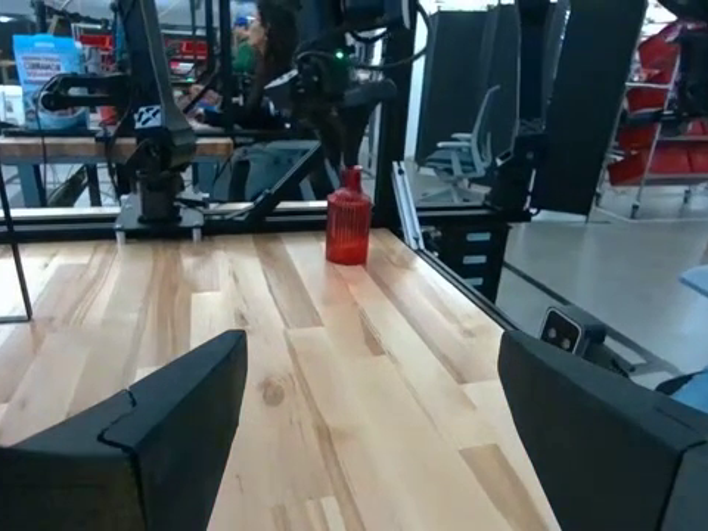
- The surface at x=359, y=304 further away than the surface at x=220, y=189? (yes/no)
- no
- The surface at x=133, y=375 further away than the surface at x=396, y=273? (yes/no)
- no
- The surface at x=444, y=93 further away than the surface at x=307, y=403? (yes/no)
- yes
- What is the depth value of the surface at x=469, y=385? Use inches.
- Looking through the camera, the surface at x=469, y=385 is about 16 in away.
